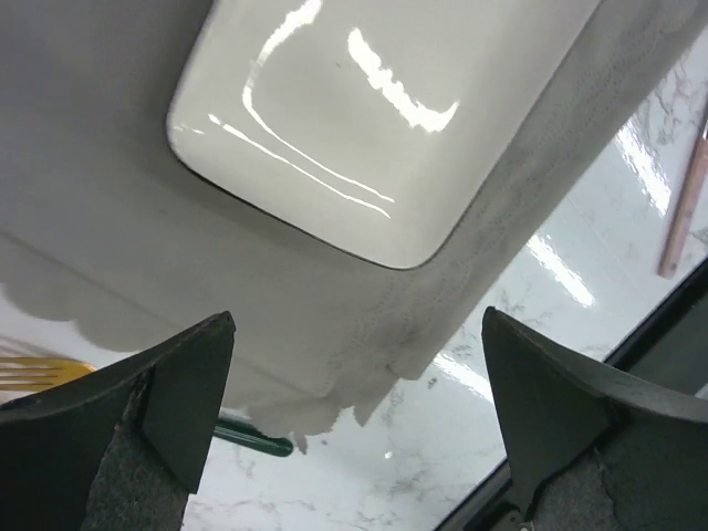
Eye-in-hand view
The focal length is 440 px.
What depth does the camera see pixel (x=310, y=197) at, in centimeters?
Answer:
About 21.5 cm.
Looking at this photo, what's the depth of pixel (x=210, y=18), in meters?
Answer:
About 0.180 m.
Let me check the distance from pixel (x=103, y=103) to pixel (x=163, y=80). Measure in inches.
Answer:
About 1.1 in.
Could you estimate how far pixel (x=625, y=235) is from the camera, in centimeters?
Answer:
About 33.7 cm.
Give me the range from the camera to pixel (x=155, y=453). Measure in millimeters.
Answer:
About 94 mm.
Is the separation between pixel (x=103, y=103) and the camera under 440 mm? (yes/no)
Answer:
Yes.
